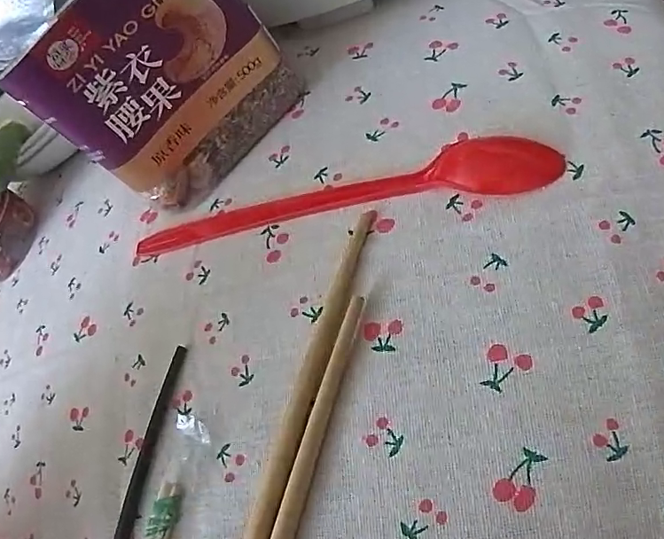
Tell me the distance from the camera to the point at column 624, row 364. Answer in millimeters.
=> About 137 mm.
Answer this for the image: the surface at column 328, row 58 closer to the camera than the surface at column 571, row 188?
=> No.
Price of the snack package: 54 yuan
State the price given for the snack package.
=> 54 yuan
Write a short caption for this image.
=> Utensils and a snack package on a tabletop
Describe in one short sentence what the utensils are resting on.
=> The utensils are lying on a light cloth printed with cherries.
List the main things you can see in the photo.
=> Red spoon, wooden chopsticks, dark thin stick, clear plastic wrapper, purple snack package, patterned cloth
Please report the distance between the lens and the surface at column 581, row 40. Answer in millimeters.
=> About 205 mm.
